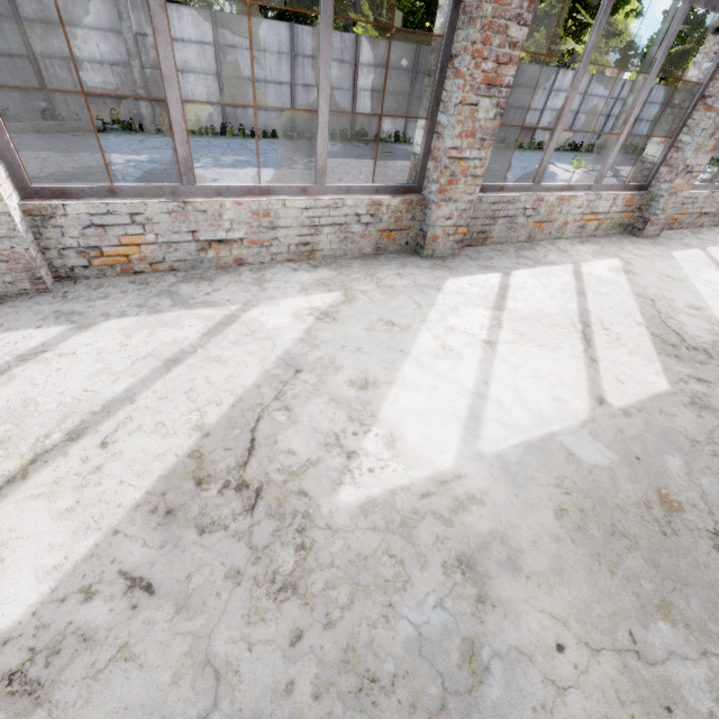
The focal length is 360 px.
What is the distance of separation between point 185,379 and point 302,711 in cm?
200

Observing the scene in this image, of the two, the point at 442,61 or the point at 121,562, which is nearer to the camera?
the point at 121,562

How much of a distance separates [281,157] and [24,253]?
11806 millimetres

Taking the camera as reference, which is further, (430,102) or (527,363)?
(430,102)

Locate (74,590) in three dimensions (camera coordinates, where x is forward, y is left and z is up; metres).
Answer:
(1.57, 1.24, -1.01)

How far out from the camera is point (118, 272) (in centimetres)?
350

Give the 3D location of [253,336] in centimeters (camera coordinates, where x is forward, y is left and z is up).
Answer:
(305, 90, 20)

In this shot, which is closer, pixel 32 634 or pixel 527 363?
pixel 32 634

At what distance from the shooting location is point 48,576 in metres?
1.60

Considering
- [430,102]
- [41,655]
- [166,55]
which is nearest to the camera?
[41,655]

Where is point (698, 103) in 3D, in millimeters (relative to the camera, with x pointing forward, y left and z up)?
(5305, -4998, 3771)

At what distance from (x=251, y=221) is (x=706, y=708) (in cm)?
443

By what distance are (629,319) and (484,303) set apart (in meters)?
1.65

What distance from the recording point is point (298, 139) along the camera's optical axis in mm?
15688

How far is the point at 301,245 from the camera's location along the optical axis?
161 inches

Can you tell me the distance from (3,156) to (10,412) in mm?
2058

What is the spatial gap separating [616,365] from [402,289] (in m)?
2.16

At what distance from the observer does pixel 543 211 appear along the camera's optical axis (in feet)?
17.3

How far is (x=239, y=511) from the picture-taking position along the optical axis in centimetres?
191

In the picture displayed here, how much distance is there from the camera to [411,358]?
305 centimetres

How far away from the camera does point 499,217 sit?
500 cm

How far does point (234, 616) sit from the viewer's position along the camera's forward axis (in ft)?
5.12

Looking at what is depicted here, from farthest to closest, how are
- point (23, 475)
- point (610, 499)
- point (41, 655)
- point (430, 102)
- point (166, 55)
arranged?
1. point (430, 102)
2. point (166, 55)
3. point (610, 499)
4. point (23, 475)
5. point (41, 655)
